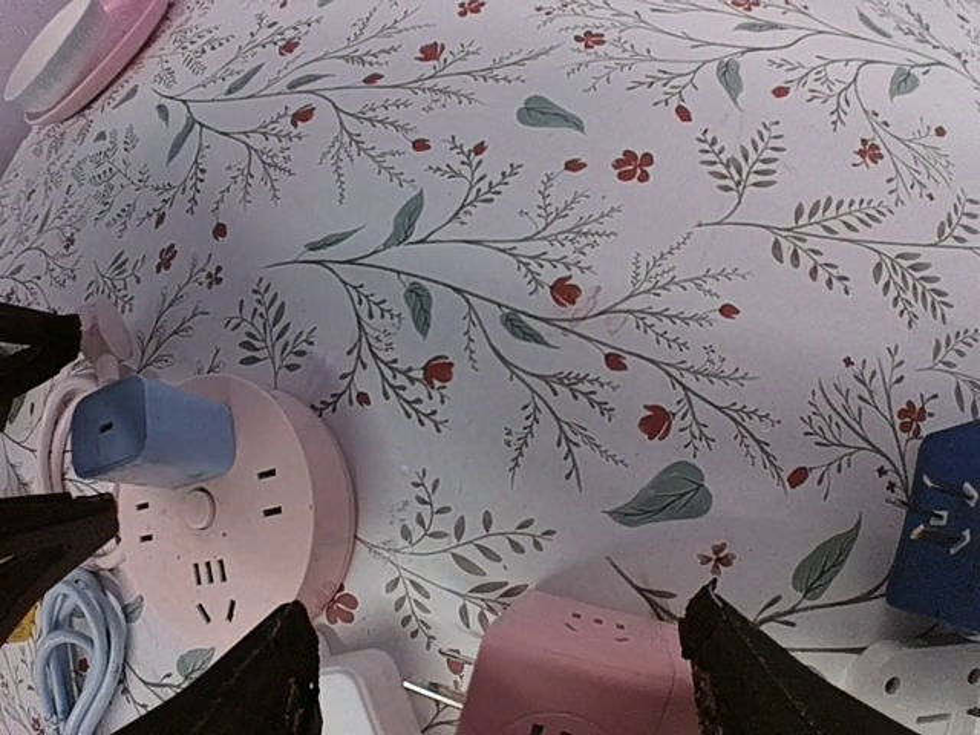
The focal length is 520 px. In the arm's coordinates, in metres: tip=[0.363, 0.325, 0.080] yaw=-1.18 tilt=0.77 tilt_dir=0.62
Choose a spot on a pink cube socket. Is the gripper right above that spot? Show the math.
Pink cube socket: pixel (597, 666)
Where the gripper would land: (520, 611)
Error right in the image ≈ 0.019 m
Error up in the image ≈ -0.011 m
Image right, in the arm's axes = (cos(yaw), sin(yaw)) = (cos(-1.18), sin(-1.18)) = (0.381, -0.925)
Image up, in the arm's axes = (-sin(yaw), cos(yaw)) = (0.925, 0.381)
Move = error right × image right + error up × image up = 0.019 × (0.381, -0.925) + (-0.011) × (0.925, 0.381) = (-0.003, -0.022) m
Goal = tip + move = (0.363, 0.325) + (-0.003, -0.022) = (0.360, 0.303) m
Length of the move = √((-0.003)² + (-0.022)²) = 0.022 m
Lined up (within 0.02 m)? 0.022 ≥ 0.02, so no
